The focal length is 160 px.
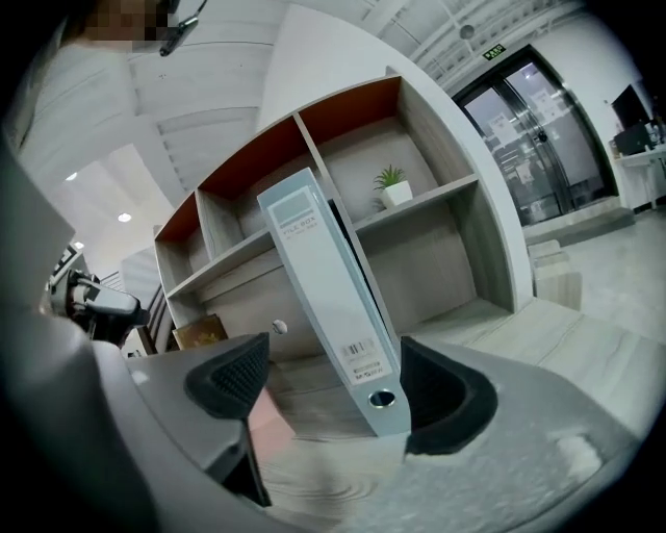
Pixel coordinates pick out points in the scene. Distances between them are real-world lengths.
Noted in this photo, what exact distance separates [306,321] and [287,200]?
0.360 meters

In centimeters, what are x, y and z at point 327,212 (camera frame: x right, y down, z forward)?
(-0.5, -4.0, 12.4)

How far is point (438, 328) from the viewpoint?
29.9 centimetres

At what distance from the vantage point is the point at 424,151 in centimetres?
30.4

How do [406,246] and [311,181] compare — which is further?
[406,246]

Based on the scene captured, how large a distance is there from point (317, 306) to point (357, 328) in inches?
1.50

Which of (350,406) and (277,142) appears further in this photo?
(277,142)

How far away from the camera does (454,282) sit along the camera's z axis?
13.07 inches

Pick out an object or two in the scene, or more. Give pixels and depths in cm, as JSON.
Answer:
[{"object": "blue binder", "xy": [328, 293], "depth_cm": 12.8}]

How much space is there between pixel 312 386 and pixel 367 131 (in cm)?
63.9

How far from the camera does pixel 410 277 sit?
1.162ft

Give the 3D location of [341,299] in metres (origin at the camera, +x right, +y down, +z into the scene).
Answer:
(0.007, 0.030, 0.126)

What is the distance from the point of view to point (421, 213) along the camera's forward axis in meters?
0.337

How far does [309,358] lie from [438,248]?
459mm

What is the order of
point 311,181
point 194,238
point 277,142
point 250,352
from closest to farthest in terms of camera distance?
1. point 250,352
2. point 311,181
3. point 277,142
4. point 194,238

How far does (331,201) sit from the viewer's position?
0.251 metres

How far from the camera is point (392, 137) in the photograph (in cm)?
33.1

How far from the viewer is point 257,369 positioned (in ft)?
0.225
